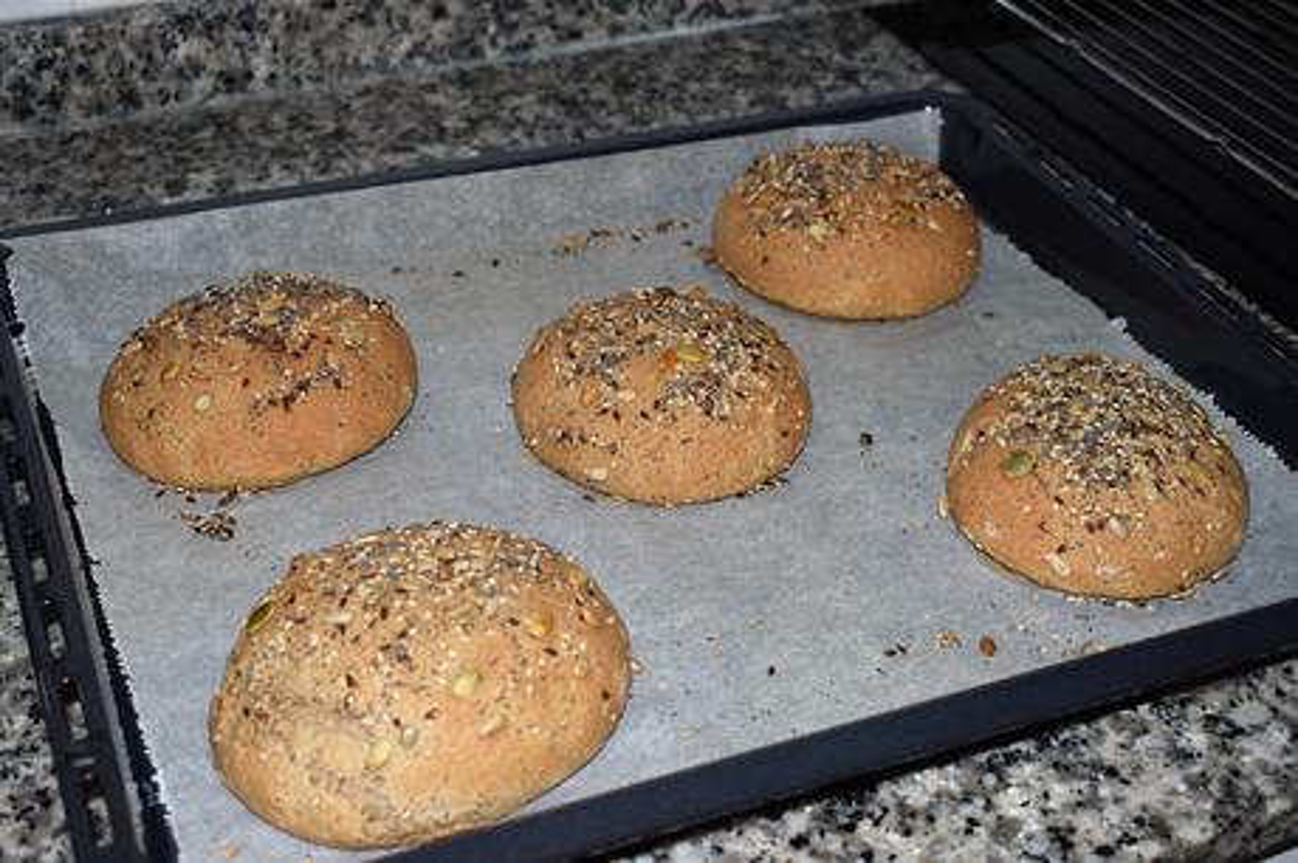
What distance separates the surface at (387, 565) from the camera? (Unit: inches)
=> roughly 29 in
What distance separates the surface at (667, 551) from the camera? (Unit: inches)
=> roughly 32 in
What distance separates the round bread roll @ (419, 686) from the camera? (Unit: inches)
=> roughly 27 in
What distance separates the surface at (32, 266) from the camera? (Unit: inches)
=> roughly 34 in
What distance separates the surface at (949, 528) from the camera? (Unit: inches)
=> roughly 32 in
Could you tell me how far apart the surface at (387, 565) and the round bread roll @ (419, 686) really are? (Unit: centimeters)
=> roughly 5 cm
